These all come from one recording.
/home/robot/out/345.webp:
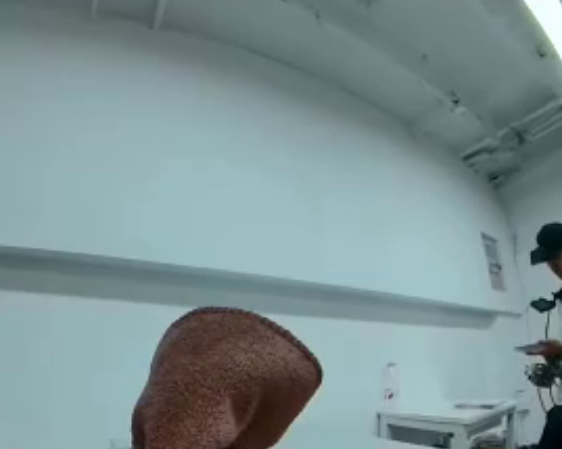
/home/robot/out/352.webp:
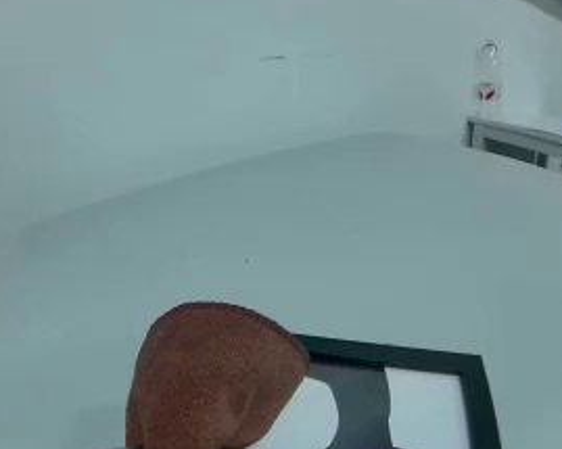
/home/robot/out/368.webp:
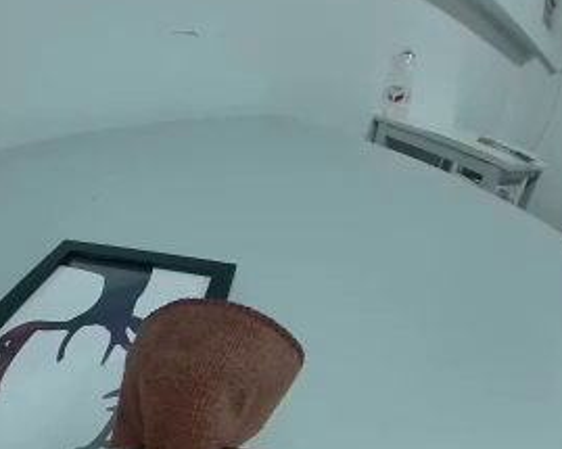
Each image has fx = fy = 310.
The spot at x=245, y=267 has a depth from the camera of 0.24 m.
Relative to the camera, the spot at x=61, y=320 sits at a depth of 0.15 m.
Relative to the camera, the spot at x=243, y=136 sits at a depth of 0.68 m.
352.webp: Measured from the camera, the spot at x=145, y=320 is 0.24 m away.
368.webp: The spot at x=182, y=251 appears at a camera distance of 0.25 m.
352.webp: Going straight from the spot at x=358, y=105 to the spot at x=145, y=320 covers 0.90 m.
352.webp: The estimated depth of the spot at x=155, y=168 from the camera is 0.72 m.
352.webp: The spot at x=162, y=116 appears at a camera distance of 0.70 m.
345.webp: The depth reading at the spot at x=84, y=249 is 1.06 m.
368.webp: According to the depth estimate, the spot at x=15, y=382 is 0.11 m from the camera.
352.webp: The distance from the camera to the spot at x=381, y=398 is 0.16 m.
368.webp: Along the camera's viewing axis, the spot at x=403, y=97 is 1.30 m out.
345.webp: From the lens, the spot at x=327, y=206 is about 1.86 m away.
